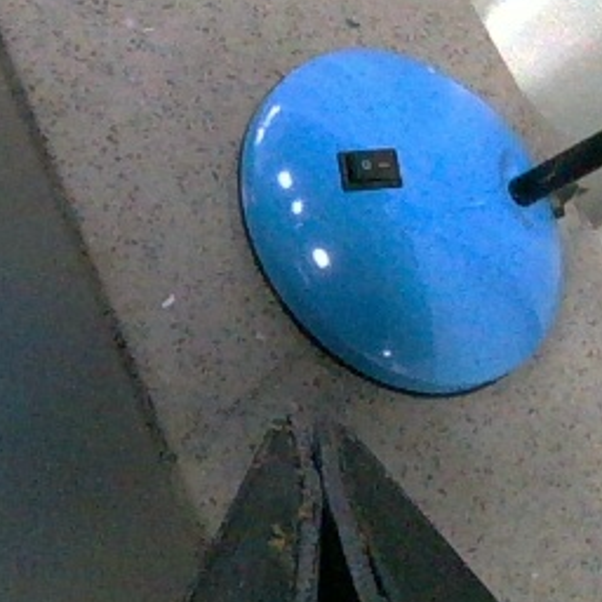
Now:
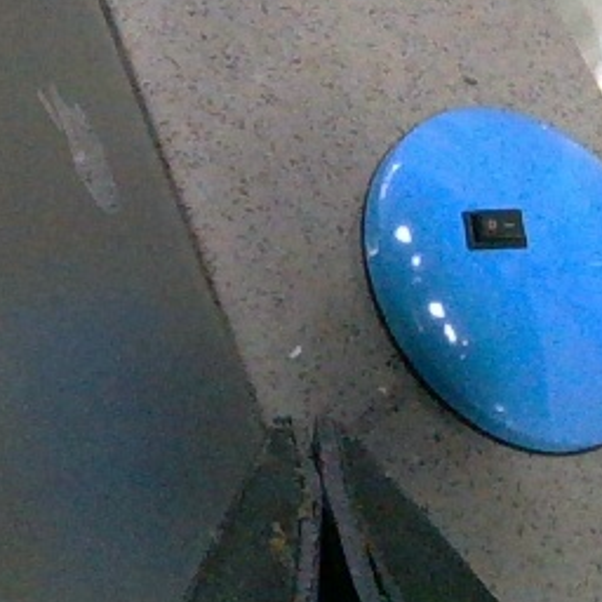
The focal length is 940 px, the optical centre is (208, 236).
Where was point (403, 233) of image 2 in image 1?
[283, 178]
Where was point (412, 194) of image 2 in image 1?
[292, 137]
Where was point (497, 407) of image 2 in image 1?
[381, 352]
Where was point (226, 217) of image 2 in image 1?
[95, 166]
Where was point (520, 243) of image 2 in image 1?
[396, 183]
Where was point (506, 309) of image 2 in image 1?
[385, 250]
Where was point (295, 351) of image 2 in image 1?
[167, 300]
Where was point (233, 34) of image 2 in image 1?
out of view
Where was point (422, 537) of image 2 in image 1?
on the gripper
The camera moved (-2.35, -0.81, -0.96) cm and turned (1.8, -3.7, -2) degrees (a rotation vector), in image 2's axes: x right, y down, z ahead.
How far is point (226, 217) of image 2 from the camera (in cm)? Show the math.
In image 1: (95, 166)
Lens distortion: small
Without the rotation = (95, 166) rotated by (-1.8, 3.7, 2) degrees = (158, 193)
Shift in x = 158 - 226 = -68 px
Pixels from centre = 158 - 208 = -50 px
Depth = (focal length * move right - pixels from centre * move ahead) / shift = (940 * (-2.35) - (-50) * (-0.96)) / (-68) = (-2209 - 48) / (-68) = -2257 / (-68) = 33.2 cm
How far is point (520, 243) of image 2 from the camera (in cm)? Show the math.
In image 1: (396, 183)
Lens distortion: small
Without the rotation = (396, 183) rotated by (-1.8, 3.7, 2) degrees = (461, 220)
Shift in x = 461 - 520 = -59 px
Pixels from centre = 461 - 208 = 253 px
Depth = (focal length * move right - pixels from centre * move ahead) / shift = (940 * (-2.35) - 253 * (-0.96)) / (-59) = (-2209 - (-242.88)) / (-59) = -1966.12 / (-59) = 33.3 cm
